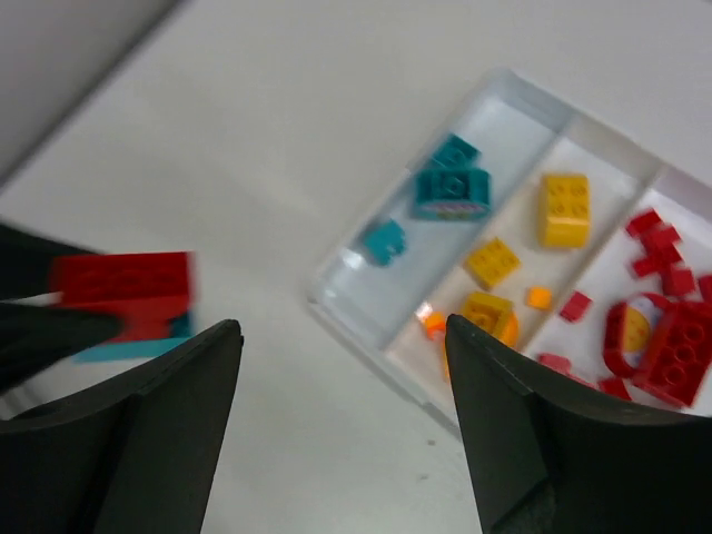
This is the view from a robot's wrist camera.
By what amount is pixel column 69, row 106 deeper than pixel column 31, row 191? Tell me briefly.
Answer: Pixel column 69, row 106 is 10.0 cm farther back.
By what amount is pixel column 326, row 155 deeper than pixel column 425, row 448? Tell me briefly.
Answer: Pixel column 326, row 155 is 8.4 cm farther back.
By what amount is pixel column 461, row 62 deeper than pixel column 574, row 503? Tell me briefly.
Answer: Pixel column 461, row 62 is 37.0 cm farther back.
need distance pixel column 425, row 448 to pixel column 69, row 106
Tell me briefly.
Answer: The distance is about 61.6 cm.
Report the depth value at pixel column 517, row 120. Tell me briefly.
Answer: About 40.3 cm.
